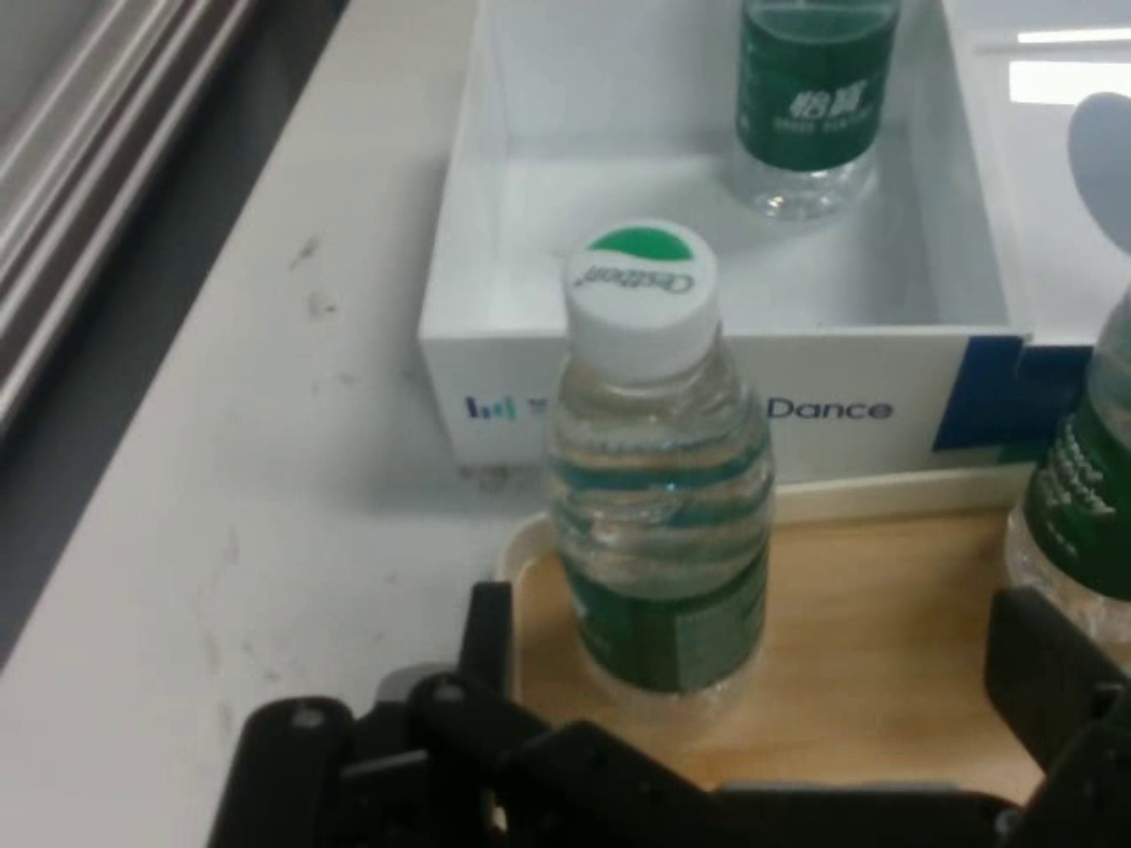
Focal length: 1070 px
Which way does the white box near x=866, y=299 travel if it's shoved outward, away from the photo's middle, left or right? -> right
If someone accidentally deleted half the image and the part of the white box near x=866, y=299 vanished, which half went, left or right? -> right
